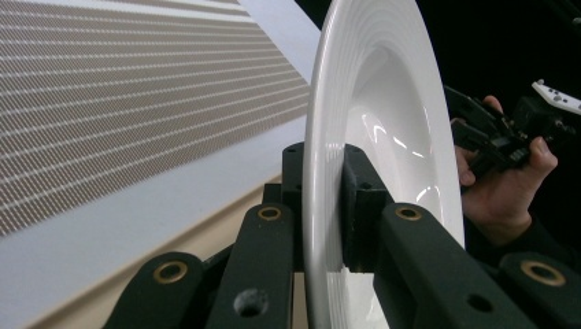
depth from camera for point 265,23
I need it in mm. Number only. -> 427
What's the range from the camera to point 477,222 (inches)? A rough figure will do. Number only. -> 16
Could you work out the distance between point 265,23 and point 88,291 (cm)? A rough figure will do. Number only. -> 40
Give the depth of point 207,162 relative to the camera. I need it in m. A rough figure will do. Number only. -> 0.22
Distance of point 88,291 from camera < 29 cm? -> Yes
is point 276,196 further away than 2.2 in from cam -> Yes
